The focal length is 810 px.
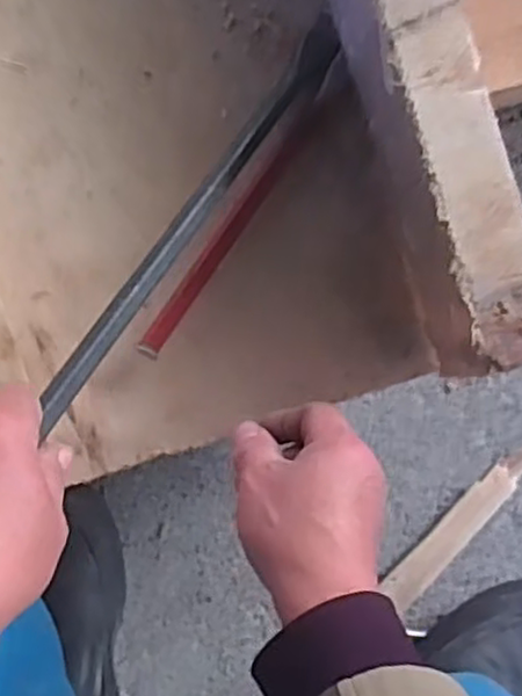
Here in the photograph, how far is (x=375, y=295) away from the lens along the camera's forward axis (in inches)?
20.80

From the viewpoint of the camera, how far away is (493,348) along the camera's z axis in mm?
427

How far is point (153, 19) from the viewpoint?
52.8 cm

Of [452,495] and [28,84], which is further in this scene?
[452,495]

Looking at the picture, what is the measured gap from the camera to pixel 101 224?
1.693 feet

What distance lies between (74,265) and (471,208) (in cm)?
24.2

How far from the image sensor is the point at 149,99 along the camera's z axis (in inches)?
20.57

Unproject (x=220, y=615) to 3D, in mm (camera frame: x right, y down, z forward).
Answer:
(-32, 210, 623)

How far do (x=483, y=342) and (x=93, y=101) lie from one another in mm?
287

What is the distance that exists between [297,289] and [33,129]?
0.200 metres

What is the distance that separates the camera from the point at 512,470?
63.8 centimetres

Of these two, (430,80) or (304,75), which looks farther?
(304,75)

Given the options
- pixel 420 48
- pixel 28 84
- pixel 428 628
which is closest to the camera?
pixel 420 48

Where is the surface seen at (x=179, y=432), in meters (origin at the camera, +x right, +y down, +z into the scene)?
(-0.054, 0.055, 0.523)

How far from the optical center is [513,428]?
638 millimetres

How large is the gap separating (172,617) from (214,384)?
21.3cm

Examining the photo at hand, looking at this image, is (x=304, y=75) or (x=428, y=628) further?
(x=428, y=628)

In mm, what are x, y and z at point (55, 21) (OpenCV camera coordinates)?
(-134, -211, 525)

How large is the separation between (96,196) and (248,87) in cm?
12.0

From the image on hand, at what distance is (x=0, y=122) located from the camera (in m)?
0.517

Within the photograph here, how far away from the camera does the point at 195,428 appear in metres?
0.525

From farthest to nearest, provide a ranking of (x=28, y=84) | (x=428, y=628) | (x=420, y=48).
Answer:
(x=428, y=628)
(x=28, y=84)
(x=420, y=48)

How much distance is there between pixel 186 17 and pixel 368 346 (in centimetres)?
24.1
